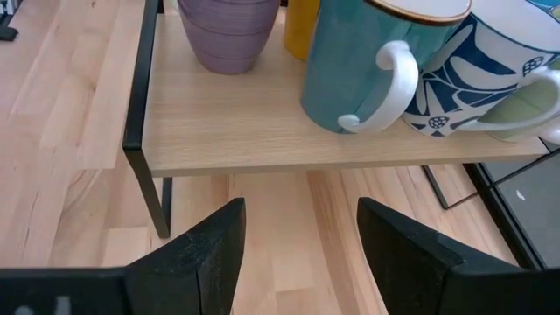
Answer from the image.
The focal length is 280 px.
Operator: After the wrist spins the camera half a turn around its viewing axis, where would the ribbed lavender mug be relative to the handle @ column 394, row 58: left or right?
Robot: right
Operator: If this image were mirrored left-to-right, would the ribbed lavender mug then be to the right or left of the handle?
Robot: right
